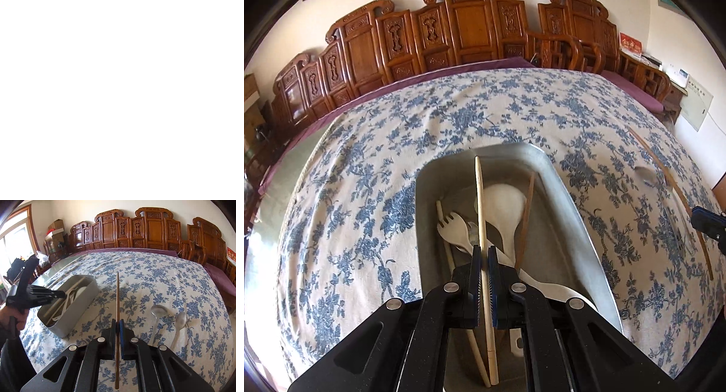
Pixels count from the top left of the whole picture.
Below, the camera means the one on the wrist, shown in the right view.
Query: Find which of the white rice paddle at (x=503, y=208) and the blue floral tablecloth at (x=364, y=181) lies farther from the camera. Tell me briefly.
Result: I think the blue floral tablecloth.
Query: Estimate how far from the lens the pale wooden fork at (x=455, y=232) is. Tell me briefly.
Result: 0.158 metres or so.
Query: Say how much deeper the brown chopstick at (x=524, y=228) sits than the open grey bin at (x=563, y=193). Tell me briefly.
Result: The brown chopstick at (x=524, y=228) is 0.022 metres farther back.
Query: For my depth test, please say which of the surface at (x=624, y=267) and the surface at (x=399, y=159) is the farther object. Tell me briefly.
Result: The surface at (x=399, y=159) is the more distant one.
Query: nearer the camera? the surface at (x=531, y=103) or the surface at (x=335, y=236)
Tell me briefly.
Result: the surface at (x=335, y=236)
